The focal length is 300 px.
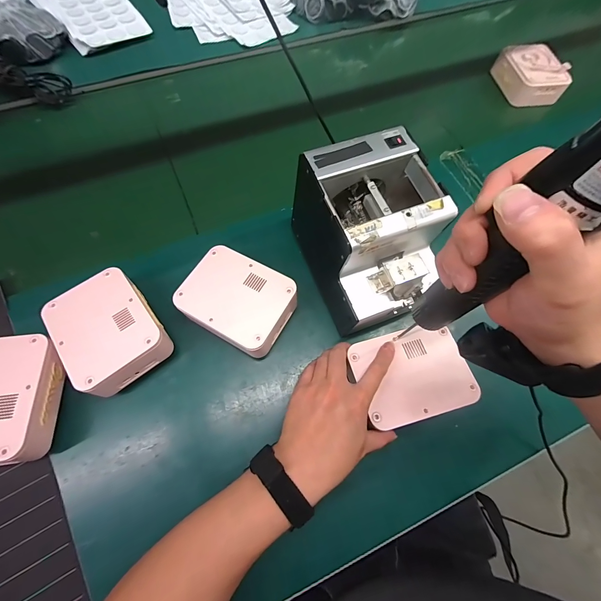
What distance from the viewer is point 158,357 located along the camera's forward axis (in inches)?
13.32

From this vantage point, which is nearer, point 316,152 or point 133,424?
point 316,152

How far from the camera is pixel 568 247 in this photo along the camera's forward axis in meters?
0.14

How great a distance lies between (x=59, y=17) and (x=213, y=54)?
1.062 feet

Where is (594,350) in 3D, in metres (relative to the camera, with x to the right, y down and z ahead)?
(0.177, 0.031, 0.188)

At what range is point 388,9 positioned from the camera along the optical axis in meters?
0.67

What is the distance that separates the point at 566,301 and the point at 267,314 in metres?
0.26

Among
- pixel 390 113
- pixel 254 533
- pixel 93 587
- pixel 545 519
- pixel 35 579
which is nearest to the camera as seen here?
pixel 254 533

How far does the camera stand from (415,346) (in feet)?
1.17

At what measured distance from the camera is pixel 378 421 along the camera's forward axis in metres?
0.32

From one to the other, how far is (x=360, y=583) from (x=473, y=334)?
36.4 cm

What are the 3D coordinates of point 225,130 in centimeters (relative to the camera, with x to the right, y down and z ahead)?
(-14.6, -32.6, 57.3)

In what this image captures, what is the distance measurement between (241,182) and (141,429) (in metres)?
0.49

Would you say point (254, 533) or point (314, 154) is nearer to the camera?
point (254, 533)

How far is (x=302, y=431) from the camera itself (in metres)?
0.28

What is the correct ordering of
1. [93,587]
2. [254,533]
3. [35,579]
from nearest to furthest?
1. [254,533]
2. [93,587]
3. [35,579]

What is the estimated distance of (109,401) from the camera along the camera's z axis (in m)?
0.35

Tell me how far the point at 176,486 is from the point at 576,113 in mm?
1650

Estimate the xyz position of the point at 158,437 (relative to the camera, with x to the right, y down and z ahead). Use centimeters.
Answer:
(-16.7, 16.1, 34.5)

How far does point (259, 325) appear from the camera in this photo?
33.8 cm

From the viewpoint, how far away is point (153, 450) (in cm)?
33.7

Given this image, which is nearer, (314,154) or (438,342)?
(314,154)

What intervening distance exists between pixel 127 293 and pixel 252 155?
411 mm
